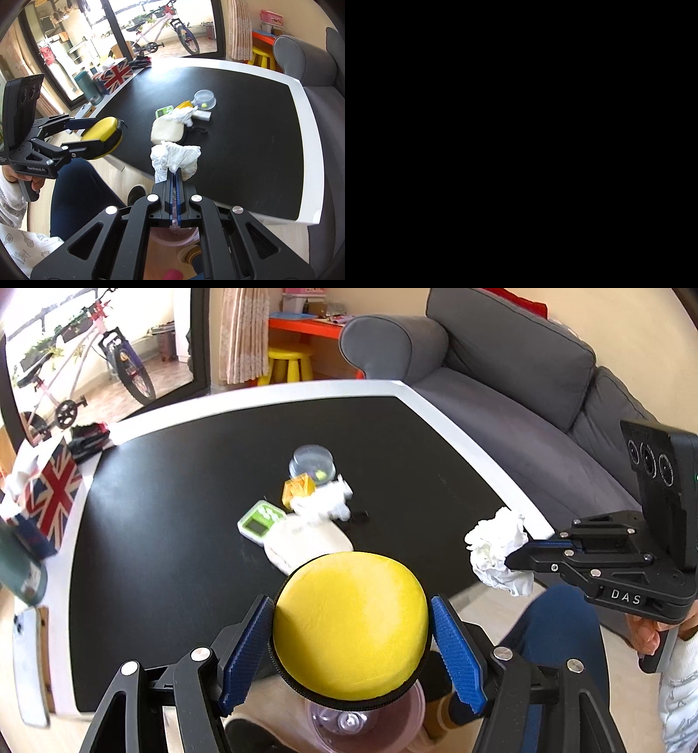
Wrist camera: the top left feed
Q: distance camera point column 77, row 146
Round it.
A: 12 cm
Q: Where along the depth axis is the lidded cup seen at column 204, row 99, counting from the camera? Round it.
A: 31 cm
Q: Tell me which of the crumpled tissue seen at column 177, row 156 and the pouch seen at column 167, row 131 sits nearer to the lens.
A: the crumpled tissue
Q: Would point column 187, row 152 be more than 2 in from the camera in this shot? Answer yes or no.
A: yes
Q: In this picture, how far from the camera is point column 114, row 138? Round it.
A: 16 cm
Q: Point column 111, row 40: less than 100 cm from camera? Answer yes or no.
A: no
